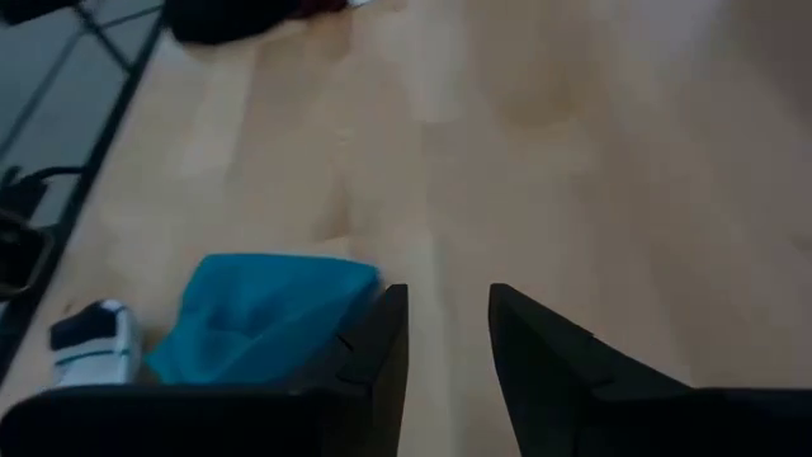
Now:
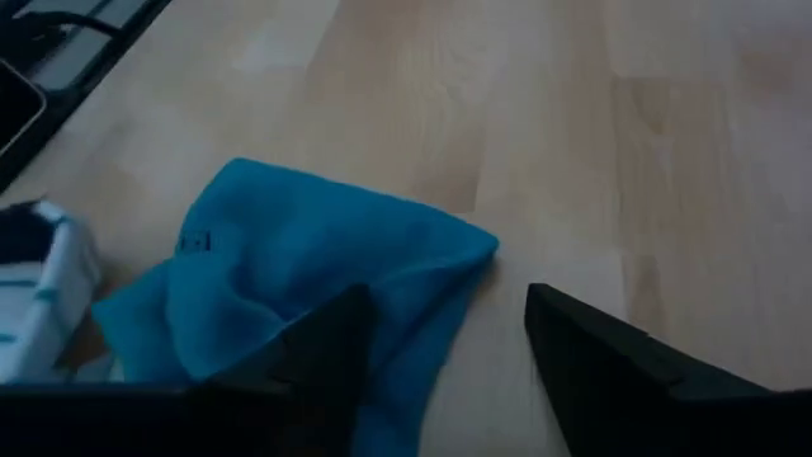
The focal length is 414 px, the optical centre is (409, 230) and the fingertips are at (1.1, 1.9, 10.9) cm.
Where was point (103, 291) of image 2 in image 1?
[146, 348]
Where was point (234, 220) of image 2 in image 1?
[211, 291]
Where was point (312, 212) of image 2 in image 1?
[260, 276]
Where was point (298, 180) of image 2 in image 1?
[249, 259]
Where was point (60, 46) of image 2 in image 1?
[44, 194]
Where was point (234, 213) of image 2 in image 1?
[211, 287]
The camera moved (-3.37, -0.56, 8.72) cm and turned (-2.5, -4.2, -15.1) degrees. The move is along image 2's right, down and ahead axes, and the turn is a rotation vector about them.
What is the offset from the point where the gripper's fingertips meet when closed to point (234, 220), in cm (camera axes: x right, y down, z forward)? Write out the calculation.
In image 1: (211, 291)
Lens distortion: small
Corrected for the turn = (211, 291) rotated by (2.5, 4.2, 15.1) degrees = (241, 223)
Shift in x = 241 - 234 = 7 px, too small to triangulate
Depth ~ 11.4 cm
Right of the camera = (x - centre x) * depth / focal length = (234 - 409) * 11.4 / 414 = -4.8 cm
Down from the camera = (y - centre y) * depth / focal length = (220 - 230) * 11.4 / 414 = -0.3 cm
From the fingertips = (right, down, depth) - fingertips = (-4.8, -0.3, 11.4) - (1.1, 1.9, 10.9) = (-5.9, -2.2, 0.5) cm
Would closing now pinch that exact spot? no
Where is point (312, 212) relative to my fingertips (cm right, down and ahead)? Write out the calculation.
In image 1: (260, 276)
Lens distortion: small, but there's too little parallax to triangulate reliably
Depth ~ 11.6 cm
Right of the camera = (x - centre x) * depth / focal length = (312 - 409) * 11.6 / 414 = -2.7 cm
Down from the camera = (y - centre y) * depth / focal length = (212 - 230) * 11.6 / 414 = -0.5 cm
From the fingertips = (right, down, depth) - fingertips = (-2.7, -0.5, 11.6) - (1.1, 1.9, 10.9) = (-3.8, -2.4, 0.7) cm
Would closing now pinch that exact spot? no
